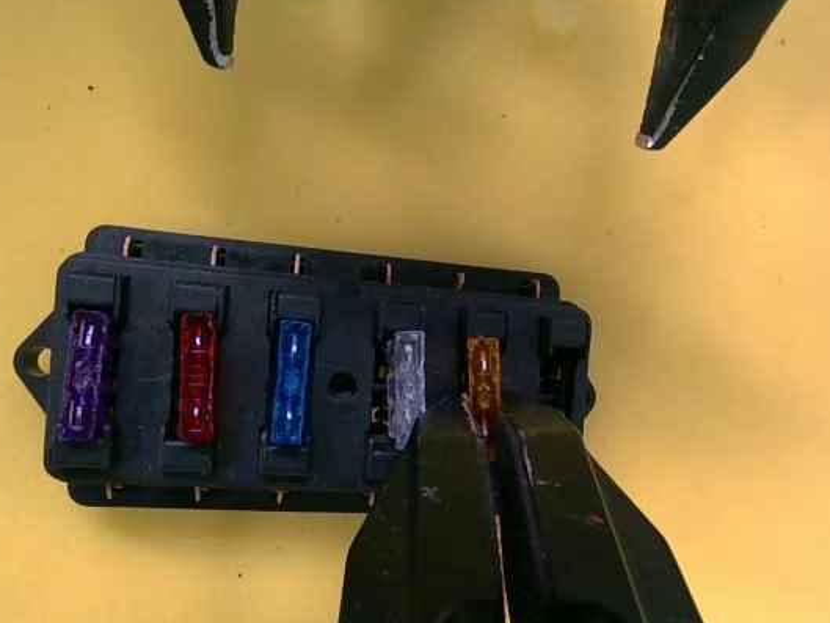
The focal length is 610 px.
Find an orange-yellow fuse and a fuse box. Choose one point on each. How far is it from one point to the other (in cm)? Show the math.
Orange-yellow fuse: at (484, 349), depth ≈ 10.3 cm
Fuse box: at (232, 375), depth ≈ 9.9 cm
Gap in the image plane ≈ 4.2 cm
Depth gap = 10.3 - 9.9 = 0.4 cm
Total distance = √(gap in the image plane² + depth gap²) = √(4.2² + 0.4²) = 4.2 cm
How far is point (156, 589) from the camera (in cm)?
11.8
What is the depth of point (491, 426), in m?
0.094
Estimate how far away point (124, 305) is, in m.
0.096
